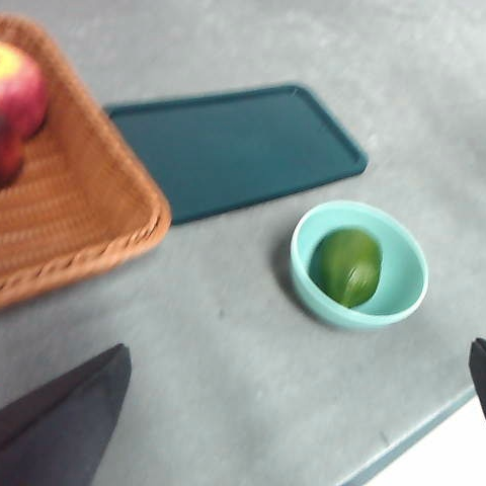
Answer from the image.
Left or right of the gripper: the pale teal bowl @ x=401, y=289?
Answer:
Right.
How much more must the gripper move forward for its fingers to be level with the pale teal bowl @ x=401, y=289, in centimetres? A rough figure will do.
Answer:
Approx. 26 cm.
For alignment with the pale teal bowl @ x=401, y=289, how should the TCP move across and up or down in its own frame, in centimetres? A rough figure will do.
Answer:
Right: 9 cm; down: 11 cm.
